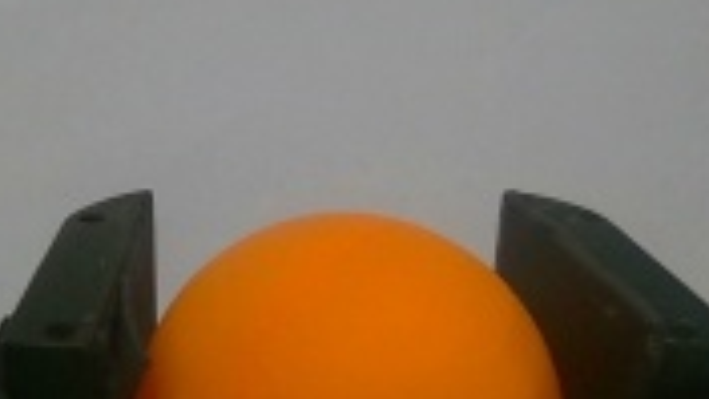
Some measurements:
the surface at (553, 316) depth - 3.7 inches
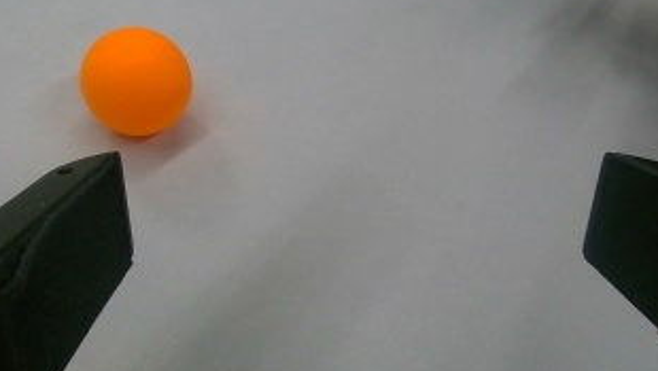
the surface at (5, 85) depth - 7.1 inches
